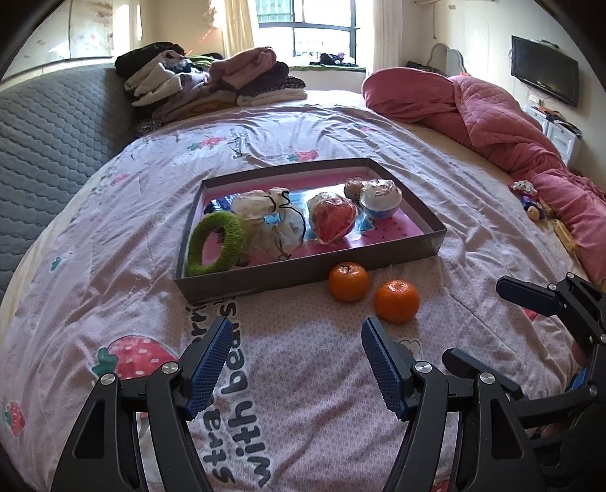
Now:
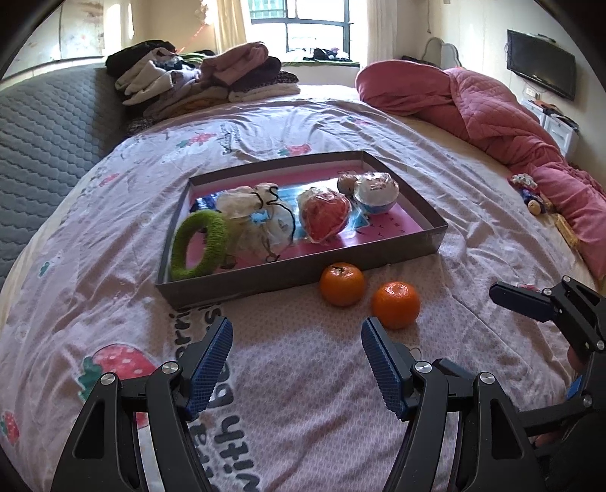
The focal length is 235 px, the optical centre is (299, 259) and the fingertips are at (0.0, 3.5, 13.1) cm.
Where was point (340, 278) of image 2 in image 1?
[347, 276]
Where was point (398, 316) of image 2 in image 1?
[399, 312]
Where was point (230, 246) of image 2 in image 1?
[244, 245]
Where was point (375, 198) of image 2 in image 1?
[380, 204]
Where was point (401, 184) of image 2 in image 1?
[404, 191]
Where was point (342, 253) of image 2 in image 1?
[348, 254]
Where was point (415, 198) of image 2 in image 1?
[417, 204]
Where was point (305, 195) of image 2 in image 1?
[315, 200]
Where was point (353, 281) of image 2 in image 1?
[359, 279]
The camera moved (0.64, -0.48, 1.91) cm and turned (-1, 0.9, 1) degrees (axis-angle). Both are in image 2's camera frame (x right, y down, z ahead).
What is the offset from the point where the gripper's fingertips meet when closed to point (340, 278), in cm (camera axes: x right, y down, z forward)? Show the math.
Match in image 1: (347, 276)
Lens distortion: small
Corrected for the turn = (347, 276) rotated by (1, -0.9, -1) degrees = (343, 271)
Shift in y = 271 - 278 = -7 px, too small to triangulate
Depth by eye ≈ 18.6 cm
Right of the camera = (x - centre x) · depth / focal length = (340 - 299) · 18.6 / 235 = 3.2 cm
Down from the camera = (y - centre y) · depth / focal length = (278 - 259) · 18.6 / 235 = 1.5 cm
Offset = (right, down, depth) - fingertips = (3.2, 1.5, 18.6) - (0.0, 3.5, 13.1) = (3.2, -2.0, 5.5) cm
If I closed now, would that point be between the fingertips? no
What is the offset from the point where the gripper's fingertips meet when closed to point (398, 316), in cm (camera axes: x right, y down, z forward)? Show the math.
Match in image 1: (399, 312)
Lens distortion: too large to triangulate
Depth by eye ≈ 16.8 cm
Right of the camera ≈ 7.8 cm
Down from the camera ≈ 4.5 cm
Offset = (right, down, depth) - fingertips = (7.8, 4.5, 16.8) - (0.0, 3.5, 13.1) = (7.8, 1.0, 3.7) cm
If I closed now, would that point be between the fingertips? no
